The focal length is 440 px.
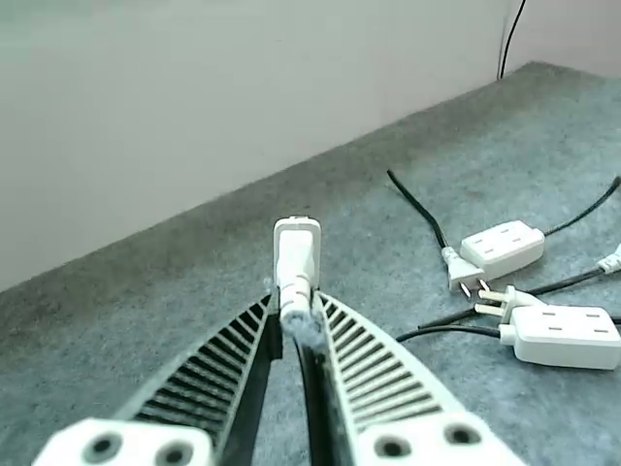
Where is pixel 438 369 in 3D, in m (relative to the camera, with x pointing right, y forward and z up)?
(0.073, 0.251, -0.077)

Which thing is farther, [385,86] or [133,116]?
[385,86]

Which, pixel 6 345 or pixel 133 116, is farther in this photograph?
pixel 133 116

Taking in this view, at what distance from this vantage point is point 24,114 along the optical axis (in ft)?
1.13

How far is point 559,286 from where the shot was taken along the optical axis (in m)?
0.28

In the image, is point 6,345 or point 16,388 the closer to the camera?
point 16,388

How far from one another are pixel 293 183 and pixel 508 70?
390 millimetres

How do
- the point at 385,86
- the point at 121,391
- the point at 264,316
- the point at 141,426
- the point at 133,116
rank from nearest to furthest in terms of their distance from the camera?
1. the point at 141,426
2. the point at 264,316
3. the point at 121,391
4. the point at 133,116
5. the point at 385,86

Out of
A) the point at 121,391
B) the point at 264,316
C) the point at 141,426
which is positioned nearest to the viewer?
the point at 141,426

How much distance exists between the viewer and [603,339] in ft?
0.74

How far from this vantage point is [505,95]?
57.4cm

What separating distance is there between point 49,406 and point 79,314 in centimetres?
8.6

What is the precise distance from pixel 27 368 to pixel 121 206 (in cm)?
16.5

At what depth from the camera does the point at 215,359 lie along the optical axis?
0.10 meters

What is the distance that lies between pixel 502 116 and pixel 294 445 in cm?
45.1

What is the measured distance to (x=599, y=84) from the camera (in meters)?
0.55

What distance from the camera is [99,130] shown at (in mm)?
379

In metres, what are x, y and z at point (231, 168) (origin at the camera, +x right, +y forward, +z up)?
(-0.083, 0.462, 0.069)

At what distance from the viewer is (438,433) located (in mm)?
73

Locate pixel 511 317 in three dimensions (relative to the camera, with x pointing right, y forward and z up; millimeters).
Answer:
(116, 253, -48)

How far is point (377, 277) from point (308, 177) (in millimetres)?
187

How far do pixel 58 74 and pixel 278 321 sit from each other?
1.089 feet

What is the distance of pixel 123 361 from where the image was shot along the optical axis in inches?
11.73
